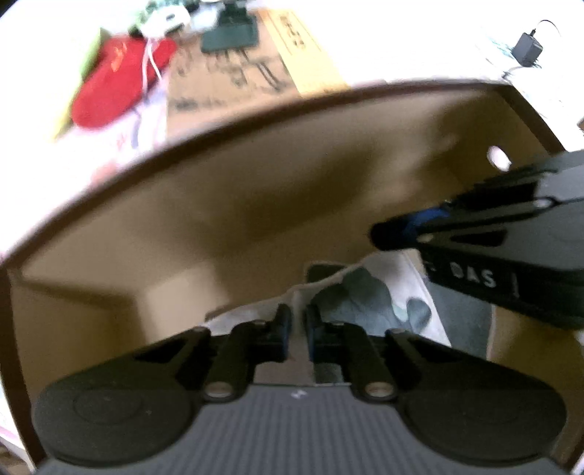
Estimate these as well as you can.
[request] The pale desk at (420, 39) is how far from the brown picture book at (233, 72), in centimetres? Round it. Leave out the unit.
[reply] 31
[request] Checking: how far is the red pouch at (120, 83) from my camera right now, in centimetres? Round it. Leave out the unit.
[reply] 21
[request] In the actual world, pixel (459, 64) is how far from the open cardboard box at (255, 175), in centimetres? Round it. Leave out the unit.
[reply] 40
